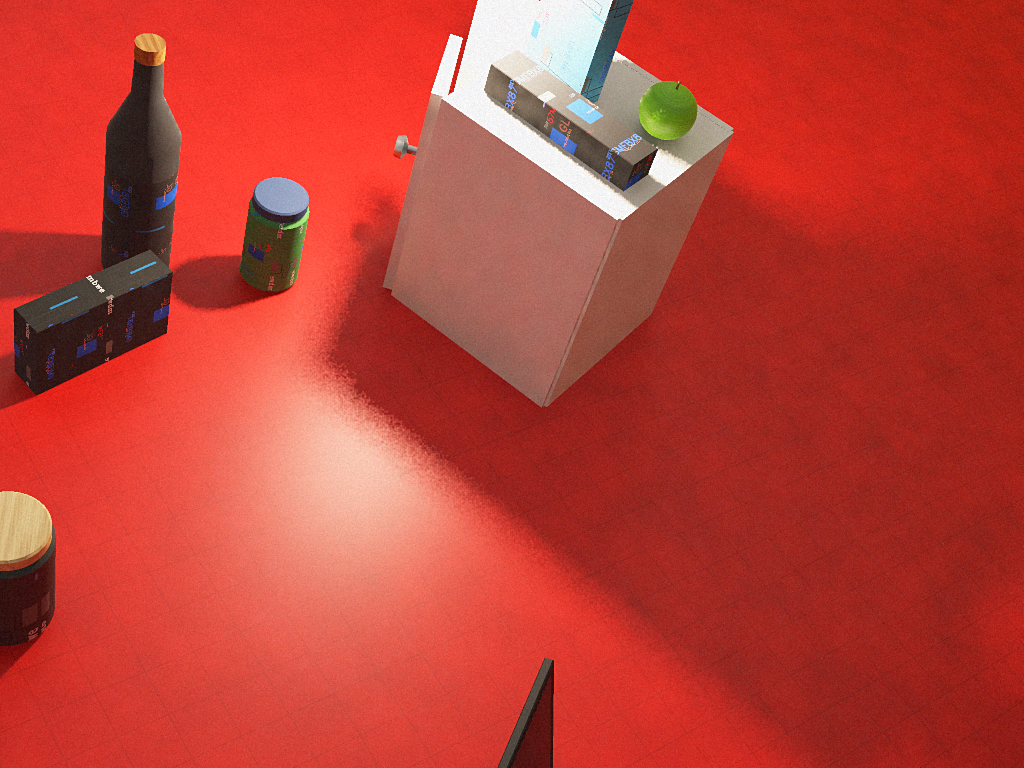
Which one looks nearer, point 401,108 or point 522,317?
point 522,317

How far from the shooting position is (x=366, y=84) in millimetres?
1931

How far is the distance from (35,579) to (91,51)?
87.3 centimetres

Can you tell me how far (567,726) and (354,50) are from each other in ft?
3.396

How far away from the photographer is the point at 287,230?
1562mm

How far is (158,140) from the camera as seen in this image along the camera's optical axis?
145.8 cm

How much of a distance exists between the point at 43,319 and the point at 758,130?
43.69 inches

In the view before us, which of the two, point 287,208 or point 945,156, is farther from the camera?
point 945,156

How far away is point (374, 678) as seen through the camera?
134.3 centimetres

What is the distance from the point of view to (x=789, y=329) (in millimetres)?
1813

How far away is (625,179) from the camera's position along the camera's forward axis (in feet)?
4.696

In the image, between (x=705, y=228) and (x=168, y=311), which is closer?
(x=168, y=311)

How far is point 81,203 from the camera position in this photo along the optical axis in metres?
1.655

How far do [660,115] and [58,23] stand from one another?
2.816 ft

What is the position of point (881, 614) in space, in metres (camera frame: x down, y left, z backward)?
(0.250, -0.400, -1.544)

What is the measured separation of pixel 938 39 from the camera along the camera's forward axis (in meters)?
2.385

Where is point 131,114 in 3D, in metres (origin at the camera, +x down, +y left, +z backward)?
(-0.272, 0.385, -1.442)
